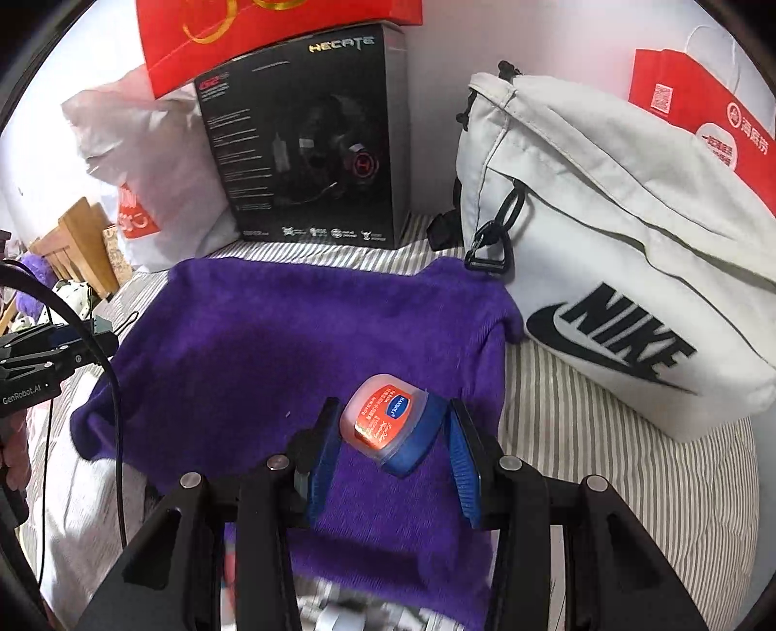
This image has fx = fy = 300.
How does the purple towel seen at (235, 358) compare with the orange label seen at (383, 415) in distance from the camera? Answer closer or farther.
Farther.
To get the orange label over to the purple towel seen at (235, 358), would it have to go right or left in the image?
Left.
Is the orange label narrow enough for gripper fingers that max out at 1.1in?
Yes.
